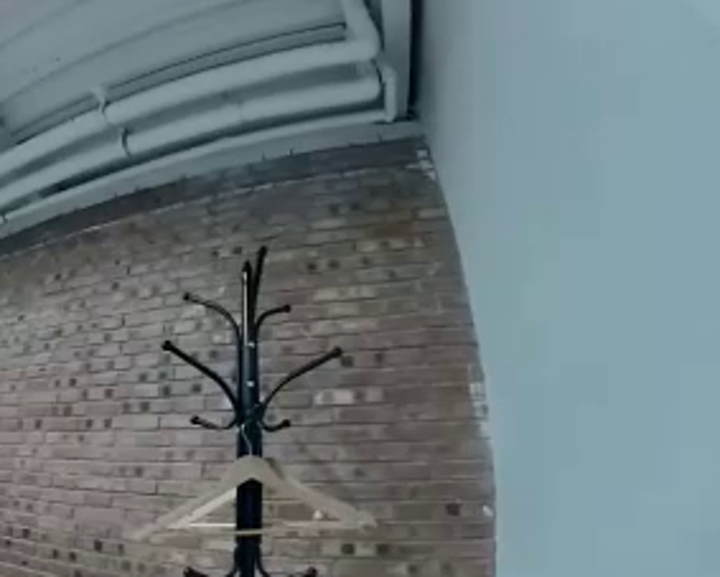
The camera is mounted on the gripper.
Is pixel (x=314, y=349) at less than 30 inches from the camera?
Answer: no
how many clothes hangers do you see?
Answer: There is one hanger.
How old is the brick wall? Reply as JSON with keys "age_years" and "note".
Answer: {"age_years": null, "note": "can't tell the wall's age from a photo"}
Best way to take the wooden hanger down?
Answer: Lift it up and off, gently.
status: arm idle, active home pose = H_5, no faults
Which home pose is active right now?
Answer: The active home pose is H_5.
